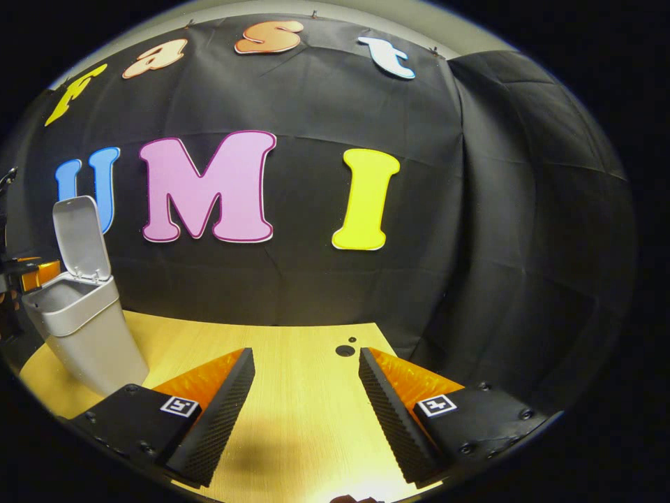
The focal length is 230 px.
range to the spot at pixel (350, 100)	48.0cm
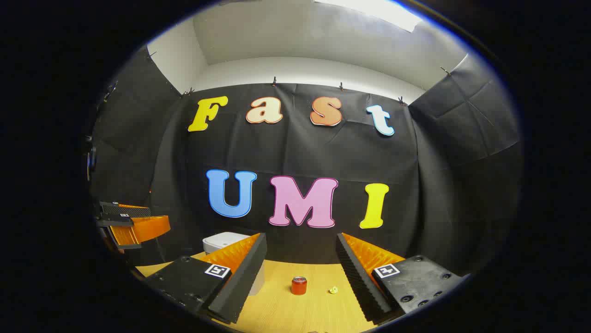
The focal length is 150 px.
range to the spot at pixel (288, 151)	82.1cm
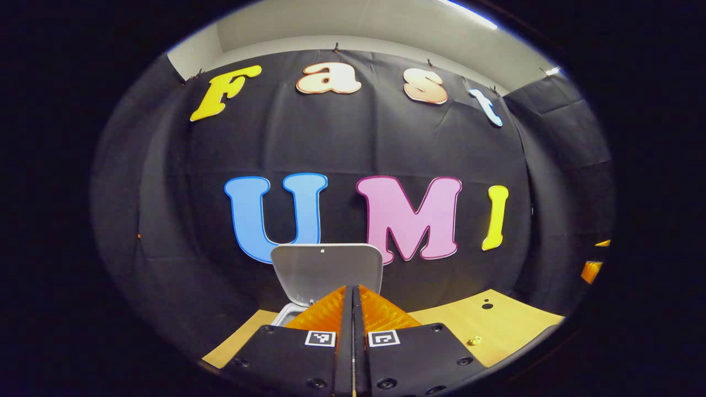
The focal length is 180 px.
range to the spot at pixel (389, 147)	51.4cm
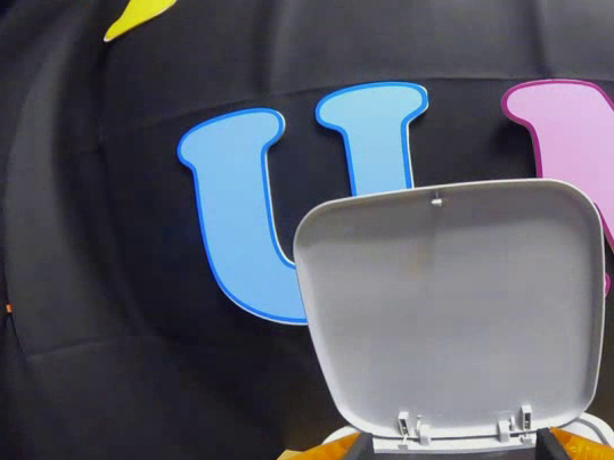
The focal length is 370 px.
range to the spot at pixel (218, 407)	58.4cm
